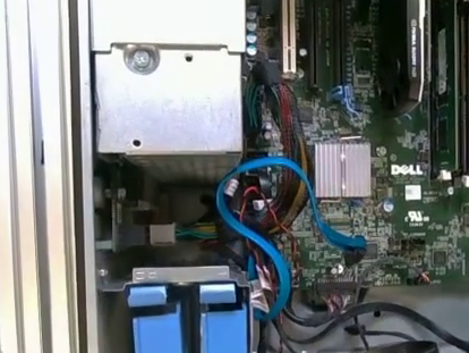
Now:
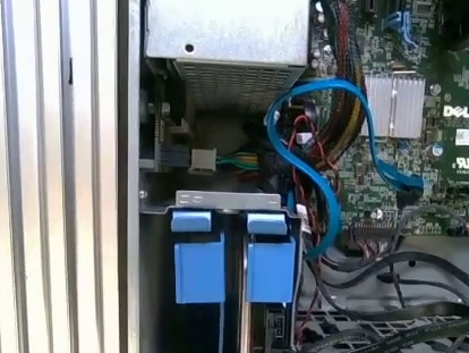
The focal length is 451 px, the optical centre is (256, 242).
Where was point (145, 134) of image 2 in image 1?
[103, 218]
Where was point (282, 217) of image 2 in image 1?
[232, 286]
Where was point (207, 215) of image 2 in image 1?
[162, 289]
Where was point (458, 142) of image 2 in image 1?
[407, 197]
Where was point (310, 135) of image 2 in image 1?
[264, 203]
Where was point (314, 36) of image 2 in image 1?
[265, 111]
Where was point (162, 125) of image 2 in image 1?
[119, 208]
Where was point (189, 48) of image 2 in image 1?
[137, 143]
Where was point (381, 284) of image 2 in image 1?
[349, 336]
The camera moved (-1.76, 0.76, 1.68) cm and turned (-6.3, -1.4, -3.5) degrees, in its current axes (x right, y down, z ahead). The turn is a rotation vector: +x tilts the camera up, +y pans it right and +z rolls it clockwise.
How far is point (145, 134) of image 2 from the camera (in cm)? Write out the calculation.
In image 1: (103, 218)
Lens distortion: small
With the camera's turn undone = (103, 218) rotated by (6.3, 1.4, 3.5) degrees = (117, 159)
Shift in x = 117 - 145 = -28 px
Pixels from centre = 117 - 256 = -139 px
Depth = (focal length × move right - pixels from centre × move ahead) / shift = (451 × (-1.76) - (-139) × 1.68) / (-28) = (-793.76 - (-233.52)) / (-28) = -560.24 / (-28) = 20.0 cm
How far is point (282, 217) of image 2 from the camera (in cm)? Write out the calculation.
In image 1: (232, 286)
Lens distortion: small
With the camera's turn undone = (232, 286) rotated by (6.3, 1.4, 3.5) degrees = (242, 235)
Shift in x = 242 - 282 = -40 px
Pixels from centre = 242 - 256 = -14 px
Depth = (focal length × move right - pixels from centre × move ahead) / shift = (451 × (-1.76) - (-14) × 1.68) / (-40) = (-793.76 - (-23.52)) / (-40) = -770.24 / (-40) = 19.3 cm
